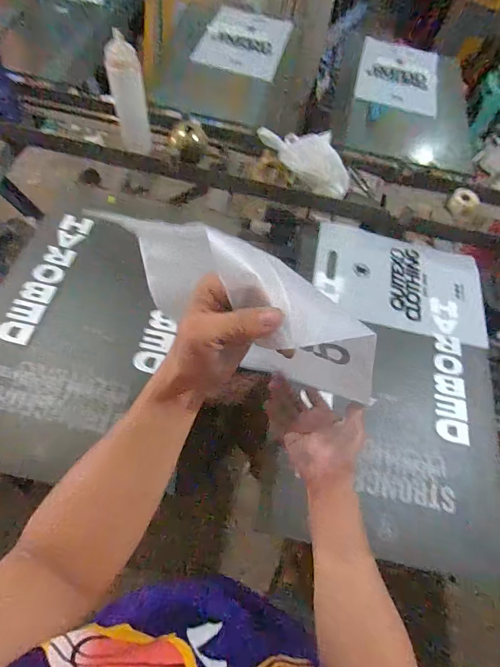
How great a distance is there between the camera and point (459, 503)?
1.968 feet

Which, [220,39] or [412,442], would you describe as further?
[220,39]

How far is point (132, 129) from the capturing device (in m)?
0.845

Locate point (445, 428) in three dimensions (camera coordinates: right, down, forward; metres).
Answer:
(0.350, 0.170, 0.663)

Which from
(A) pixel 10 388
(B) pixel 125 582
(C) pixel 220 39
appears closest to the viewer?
(B) pixel 125 582

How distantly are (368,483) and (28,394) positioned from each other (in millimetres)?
580

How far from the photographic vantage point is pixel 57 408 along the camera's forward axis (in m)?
0.617

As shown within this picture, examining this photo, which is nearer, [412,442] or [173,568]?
[173,568]

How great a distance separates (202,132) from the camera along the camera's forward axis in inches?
35.42

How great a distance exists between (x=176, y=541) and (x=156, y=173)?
2.571 feet

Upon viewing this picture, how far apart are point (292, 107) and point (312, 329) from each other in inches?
76.69

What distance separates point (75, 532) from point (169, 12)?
212.9cm

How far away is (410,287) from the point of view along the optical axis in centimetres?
79.8

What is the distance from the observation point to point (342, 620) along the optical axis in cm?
39.5

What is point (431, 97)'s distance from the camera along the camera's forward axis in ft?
3.645

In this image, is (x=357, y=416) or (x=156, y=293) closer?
(x=156, y=293)

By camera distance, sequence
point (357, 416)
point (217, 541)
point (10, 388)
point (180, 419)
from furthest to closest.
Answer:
point (10, 388) > point (357, 416) > point (217, 541) > point (180, 419)

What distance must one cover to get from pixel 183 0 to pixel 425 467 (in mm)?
2086

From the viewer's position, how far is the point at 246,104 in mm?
1146

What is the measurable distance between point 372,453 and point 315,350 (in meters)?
0.312

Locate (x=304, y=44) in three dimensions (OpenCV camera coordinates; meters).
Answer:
(0.269, -1.435, 1.844)

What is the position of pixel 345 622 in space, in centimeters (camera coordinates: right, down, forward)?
(10.2, 30.5, 39.3)

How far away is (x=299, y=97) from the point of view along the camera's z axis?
1.857 m
